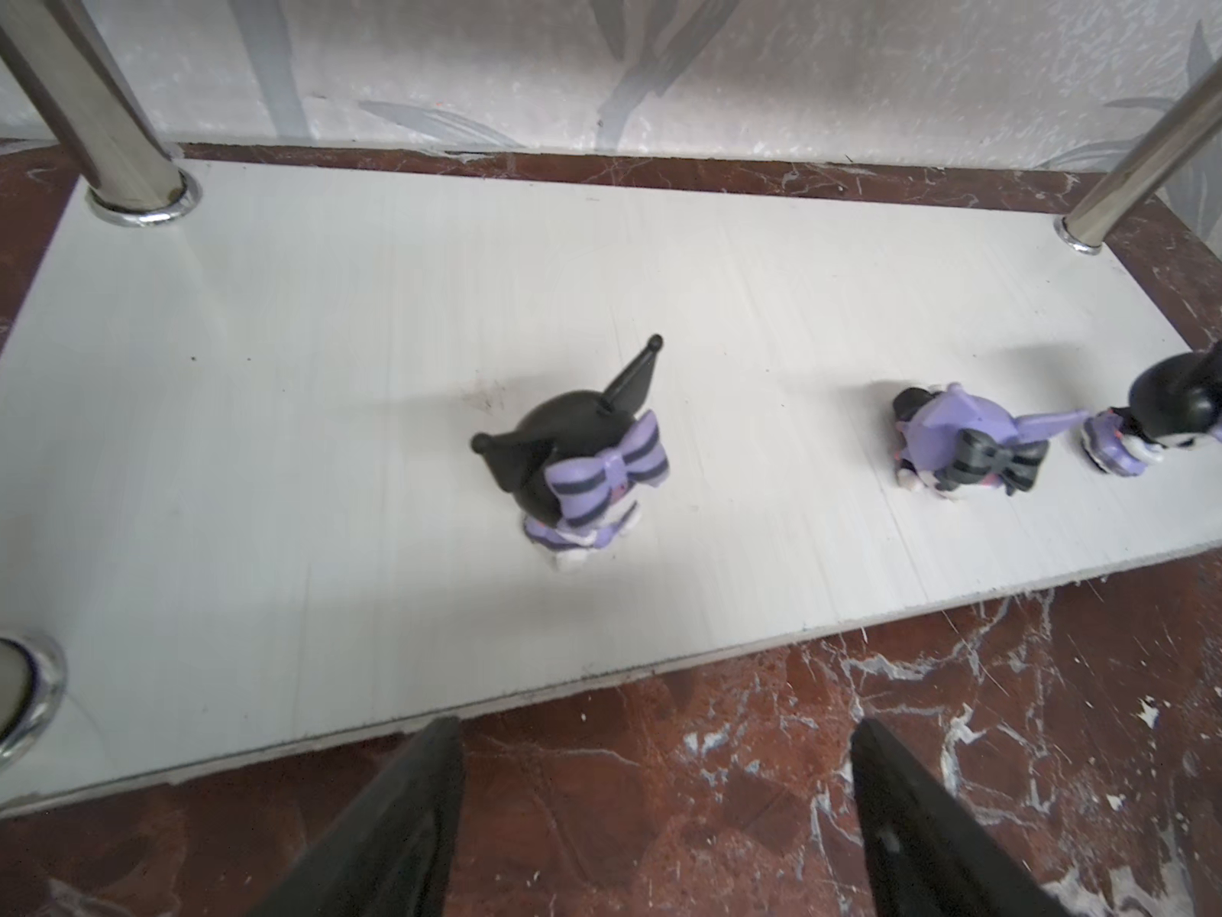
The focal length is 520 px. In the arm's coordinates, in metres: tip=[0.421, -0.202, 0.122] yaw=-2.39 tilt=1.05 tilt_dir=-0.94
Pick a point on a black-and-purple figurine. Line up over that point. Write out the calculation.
Black-and-purple figurine: at (1194, 399)
Spot straight below the gripper: (598, 783)
Gap right in the image ≈ 0.194 m
Gap up in the image ≈ 0.103 m
Image right, in the arm's axes = (cos(yaw), sin(yaw)) = (cos(-2.39), sin(-2.39)) = (-0.731, -0.683)
Image up, in the arm's axes = (-sin(yaw), cos(yaw)) = (0.683, -0.731)
Move = gap right · image right + gap up · image up = 0.194 · (-0.731, -0.683) + 0.103 · (0.683, -0.731) = (-0.071, -0.208) m
Target = tip + move = (0.421, -0.202) + (-0.071, -0.208) = (0.350, -0.410) m
Length of the move = √((-0.071)² + (-0.208)²) = 0.220 m
Lined up before the move (within 0.02 m)? 0.220 ≥ 0.02, so no
